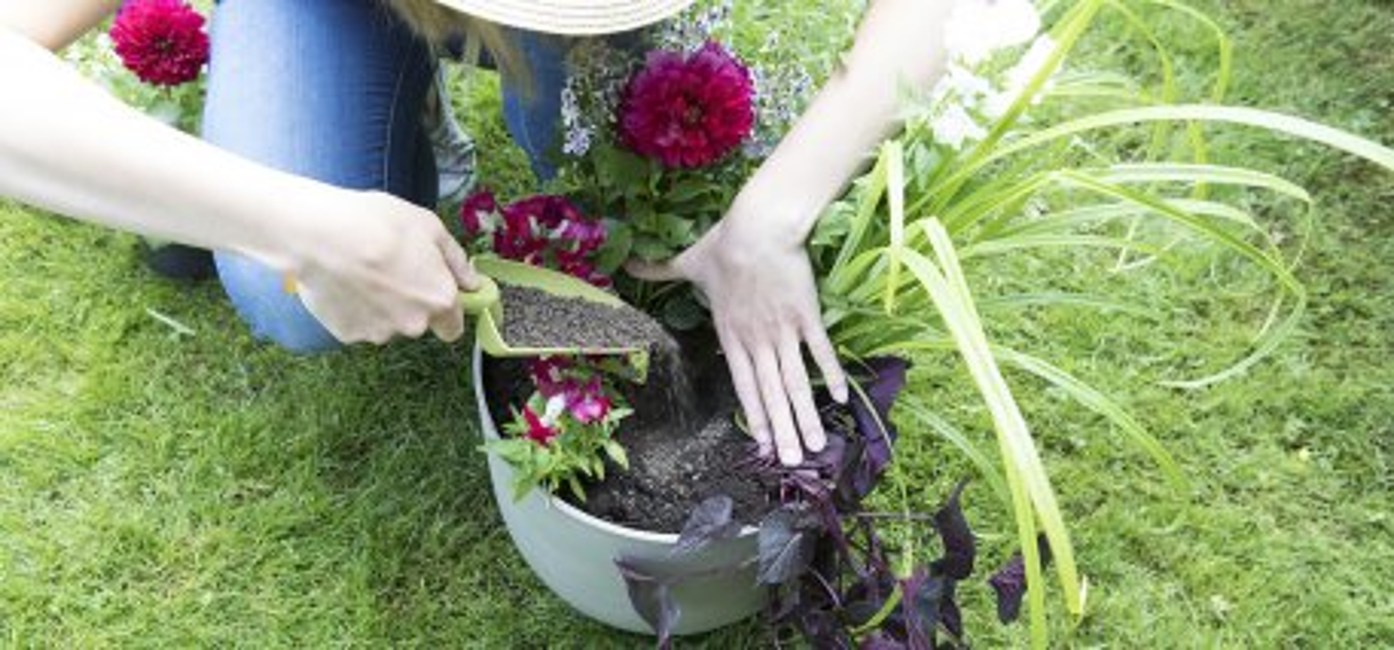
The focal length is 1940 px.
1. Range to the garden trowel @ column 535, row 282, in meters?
1.40 m
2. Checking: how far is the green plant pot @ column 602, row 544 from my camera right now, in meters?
1.40 m
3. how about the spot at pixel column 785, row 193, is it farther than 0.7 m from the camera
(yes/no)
Yes
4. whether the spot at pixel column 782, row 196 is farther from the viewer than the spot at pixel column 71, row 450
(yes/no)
No
